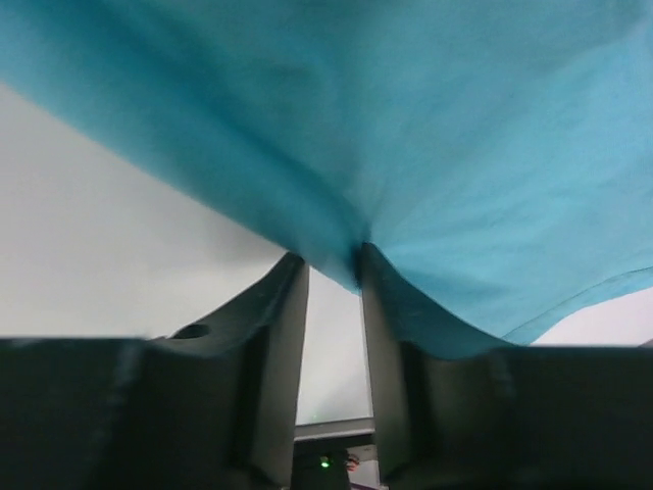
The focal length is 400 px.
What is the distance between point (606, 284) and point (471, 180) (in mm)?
147

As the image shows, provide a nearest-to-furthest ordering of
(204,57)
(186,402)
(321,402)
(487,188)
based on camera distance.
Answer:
1. (186,402)
2. (204,57)
3. (487,188)
4. (321,402)

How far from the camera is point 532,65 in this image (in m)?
0.131

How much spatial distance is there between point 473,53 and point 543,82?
0.033 metres

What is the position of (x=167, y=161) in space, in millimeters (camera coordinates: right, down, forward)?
(-49, -26, 120)

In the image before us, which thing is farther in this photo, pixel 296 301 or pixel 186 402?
pixel 296 301

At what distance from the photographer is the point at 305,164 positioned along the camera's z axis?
132 millimetres

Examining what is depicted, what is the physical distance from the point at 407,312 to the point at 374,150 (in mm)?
69

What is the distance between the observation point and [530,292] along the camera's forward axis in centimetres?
21.9

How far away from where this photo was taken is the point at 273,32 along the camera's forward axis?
102mm

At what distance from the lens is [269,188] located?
0.133 m

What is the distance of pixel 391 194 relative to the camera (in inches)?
5.79

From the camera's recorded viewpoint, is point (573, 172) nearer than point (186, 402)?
No

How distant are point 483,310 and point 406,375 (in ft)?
0.568

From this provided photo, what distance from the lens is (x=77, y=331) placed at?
16.6 cm

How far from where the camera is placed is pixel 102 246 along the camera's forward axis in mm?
141

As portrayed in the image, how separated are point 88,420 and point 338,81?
0.107m

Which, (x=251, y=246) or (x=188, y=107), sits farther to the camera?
(x=251, y=246)

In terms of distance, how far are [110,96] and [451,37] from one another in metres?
0.097

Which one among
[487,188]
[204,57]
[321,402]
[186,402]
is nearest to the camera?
[186,402]

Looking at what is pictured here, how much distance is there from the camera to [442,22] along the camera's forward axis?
0.113 m

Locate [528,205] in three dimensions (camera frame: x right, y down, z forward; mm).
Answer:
(85, -17, 168)

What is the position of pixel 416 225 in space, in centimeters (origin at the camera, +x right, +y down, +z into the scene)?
(3.5, -0.9, 15.9)
